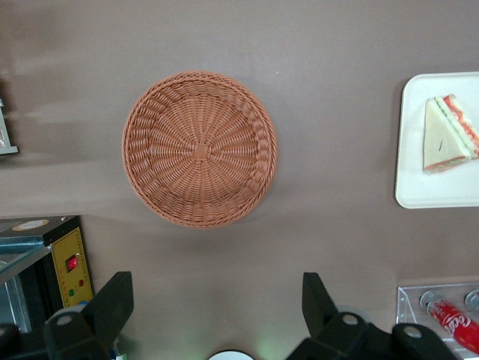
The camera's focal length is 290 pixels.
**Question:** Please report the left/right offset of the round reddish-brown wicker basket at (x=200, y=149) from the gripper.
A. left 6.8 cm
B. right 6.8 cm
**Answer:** A

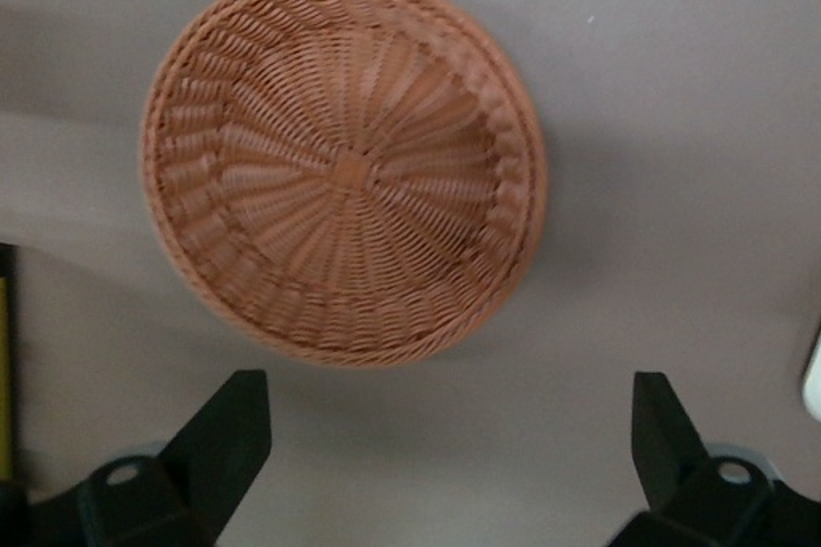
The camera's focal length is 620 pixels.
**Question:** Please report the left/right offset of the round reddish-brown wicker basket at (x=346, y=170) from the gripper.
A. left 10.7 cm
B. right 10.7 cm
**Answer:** A

